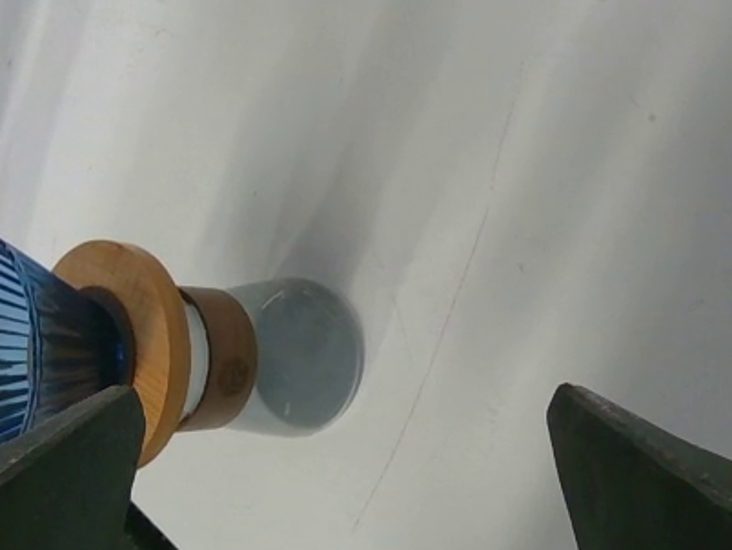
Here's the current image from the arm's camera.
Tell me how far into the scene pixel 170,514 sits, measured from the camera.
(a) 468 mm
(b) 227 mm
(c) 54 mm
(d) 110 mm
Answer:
(a)
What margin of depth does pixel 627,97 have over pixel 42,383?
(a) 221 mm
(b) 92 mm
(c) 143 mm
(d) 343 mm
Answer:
(b)
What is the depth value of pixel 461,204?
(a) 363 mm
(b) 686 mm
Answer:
(a)
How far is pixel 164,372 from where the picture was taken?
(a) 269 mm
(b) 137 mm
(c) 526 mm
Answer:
(a)
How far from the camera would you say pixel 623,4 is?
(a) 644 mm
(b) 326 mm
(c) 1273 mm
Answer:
(b)
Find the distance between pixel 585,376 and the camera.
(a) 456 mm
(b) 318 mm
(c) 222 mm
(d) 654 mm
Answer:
(b)
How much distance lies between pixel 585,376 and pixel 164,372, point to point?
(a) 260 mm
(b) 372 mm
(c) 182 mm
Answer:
(c)
